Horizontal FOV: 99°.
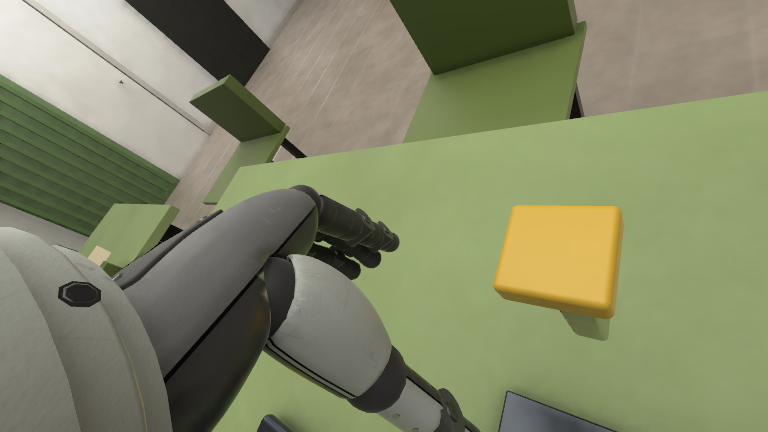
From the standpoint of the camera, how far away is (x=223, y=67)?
4435 millimetres

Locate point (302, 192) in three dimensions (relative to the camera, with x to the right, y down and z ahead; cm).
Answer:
(-2.7, -0.8, 11.2)

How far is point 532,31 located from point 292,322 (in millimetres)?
1084

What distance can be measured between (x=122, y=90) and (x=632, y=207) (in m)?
4.79

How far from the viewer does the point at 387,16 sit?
293.6cm

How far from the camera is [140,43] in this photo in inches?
150.48

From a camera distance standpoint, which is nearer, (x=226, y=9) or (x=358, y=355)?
(x=358, y=355)

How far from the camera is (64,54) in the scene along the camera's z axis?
130.53 inches

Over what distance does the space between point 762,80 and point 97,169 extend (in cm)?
485.1

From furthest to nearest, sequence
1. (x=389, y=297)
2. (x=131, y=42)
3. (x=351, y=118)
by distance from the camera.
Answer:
(x=131, y=42), (x=351, y=118), (x=389, y=297)

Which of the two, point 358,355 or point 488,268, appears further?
point 488,268

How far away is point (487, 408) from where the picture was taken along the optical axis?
0.30m

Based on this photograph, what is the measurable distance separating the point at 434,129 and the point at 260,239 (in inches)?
39.27

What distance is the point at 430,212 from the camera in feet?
1.51

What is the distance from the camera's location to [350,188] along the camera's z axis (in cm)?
60.1

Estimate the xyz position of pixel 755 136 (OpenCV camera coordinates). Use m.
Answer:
(0.324, -0.069, 0.289)

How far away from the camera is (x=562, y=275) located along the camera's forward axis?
12.5 cm

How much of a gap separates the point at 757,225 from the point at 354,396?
13.73 inches

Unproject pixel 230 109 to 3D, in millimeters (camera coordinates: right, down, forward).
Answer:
(-790, -548, 1708)

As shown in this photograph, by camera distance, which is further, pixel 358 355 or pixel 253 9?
pixel 253 9

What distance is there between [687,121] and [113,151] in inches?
182.56

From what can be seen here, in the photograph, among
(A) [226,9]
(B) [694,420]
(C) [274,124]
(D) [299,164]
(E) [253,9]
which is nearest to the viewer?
(B) [694,420]

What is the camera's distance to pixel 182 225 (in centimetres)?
322.4
